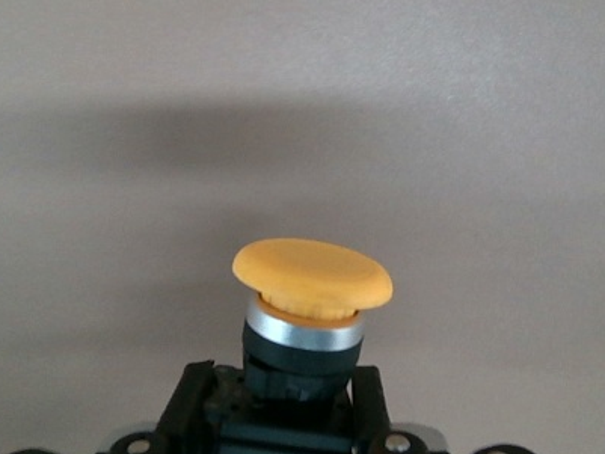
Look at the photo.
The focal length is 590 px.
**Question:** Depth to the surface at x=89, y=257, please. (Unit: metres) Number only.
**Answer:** 0.265

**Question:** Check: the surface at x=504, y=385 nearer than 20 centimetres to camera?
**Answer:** nope

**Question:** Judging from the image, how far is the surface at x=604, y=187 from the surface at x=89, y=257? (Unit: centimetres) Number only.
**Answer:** 23.1

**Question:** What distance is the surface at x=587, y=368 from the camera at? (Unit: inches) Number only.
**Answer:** 10.7

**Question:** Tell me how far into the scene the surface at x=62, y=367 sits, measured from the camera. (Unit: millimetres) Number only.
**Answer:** 277

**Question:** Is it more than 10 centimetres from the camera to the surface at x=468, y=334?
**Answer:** yep

